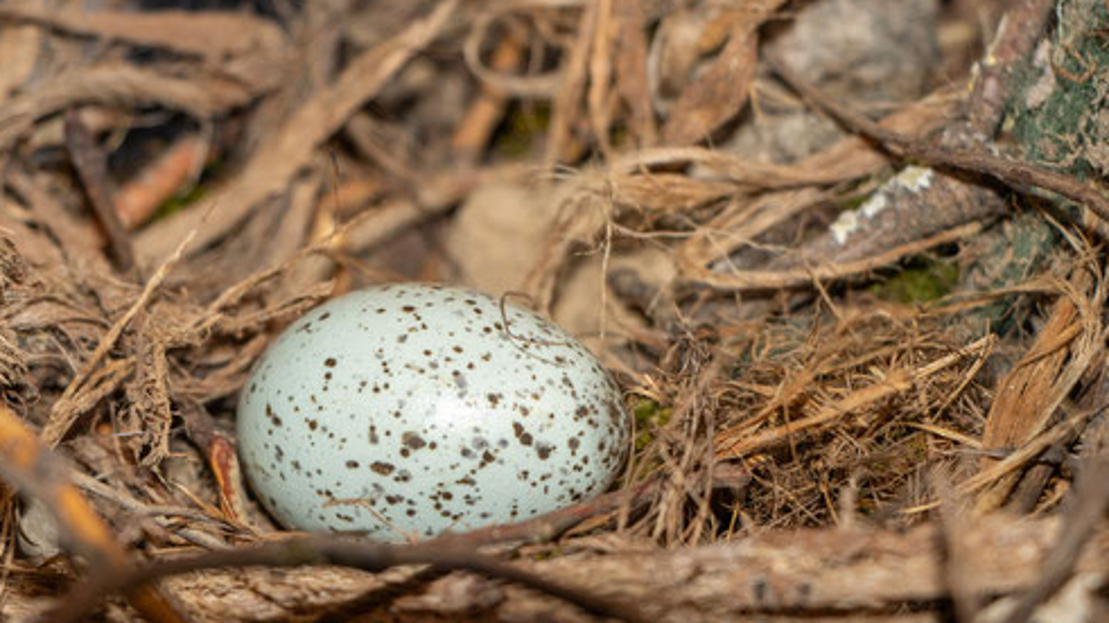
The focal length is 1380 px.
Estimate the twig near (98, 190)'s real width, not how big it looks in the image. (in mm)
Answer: 2 mm
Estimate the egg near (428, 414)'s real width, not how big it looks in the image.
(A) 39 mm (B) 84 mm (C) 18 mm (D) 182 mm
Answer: (C)
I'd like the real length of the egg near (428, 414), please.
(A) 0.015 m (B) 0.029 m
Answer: (B)
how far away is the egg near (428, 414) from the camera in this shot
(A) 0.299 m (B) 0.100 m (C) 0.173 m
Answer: (B)
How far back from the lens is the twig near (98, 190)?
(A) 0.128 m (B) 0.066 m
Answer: (A)
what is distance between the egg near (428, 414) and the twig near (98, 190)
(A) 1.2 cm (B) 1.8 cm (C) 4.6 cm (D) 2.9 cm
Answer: (C)
